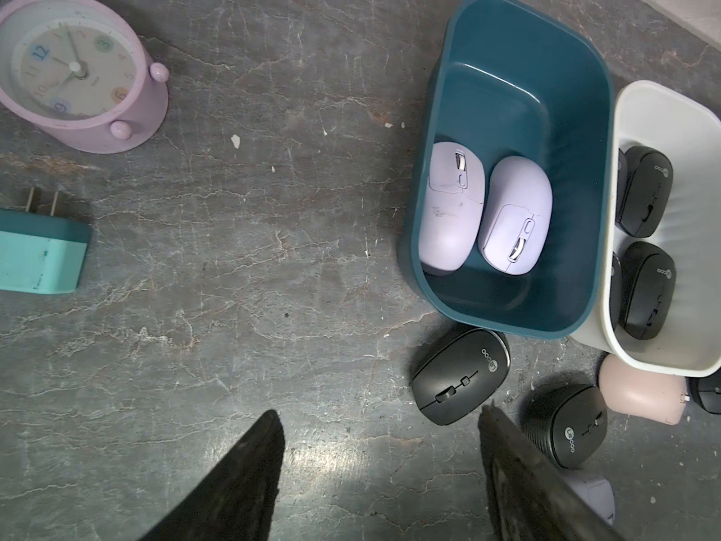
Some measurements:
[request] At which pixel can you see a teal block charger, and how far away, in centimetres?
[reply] (x=30, y=253), 19.8 centimeters
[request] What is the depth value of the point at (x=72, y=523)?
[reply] 21.9 centimeters
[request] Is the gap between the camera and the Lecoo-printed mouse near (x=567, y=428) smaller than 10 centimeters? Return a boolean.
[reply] false
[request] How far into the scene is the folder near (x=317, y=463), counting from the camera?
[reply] I can't tell, because I don't see any folder.
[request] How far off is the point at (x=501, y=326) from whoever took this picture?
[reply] 21.2 centimeters
